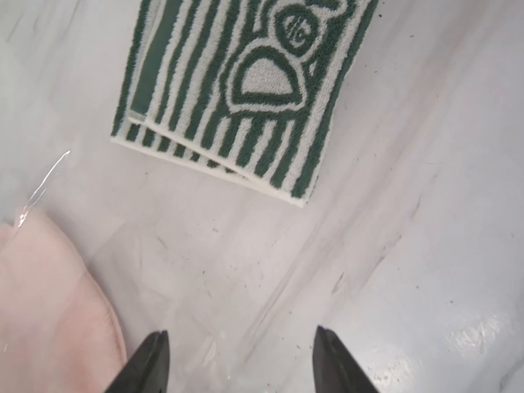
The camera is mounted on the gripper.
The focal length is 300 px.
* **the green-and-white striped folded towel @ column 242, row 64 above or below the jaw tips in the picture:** above
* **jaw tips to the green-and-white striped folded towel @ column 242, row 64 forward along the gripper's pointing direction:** 17.6 centimetres
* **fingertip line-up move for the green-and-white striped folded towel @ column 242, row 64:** left: 0.1 centimetres and up: 5.9 centimetres
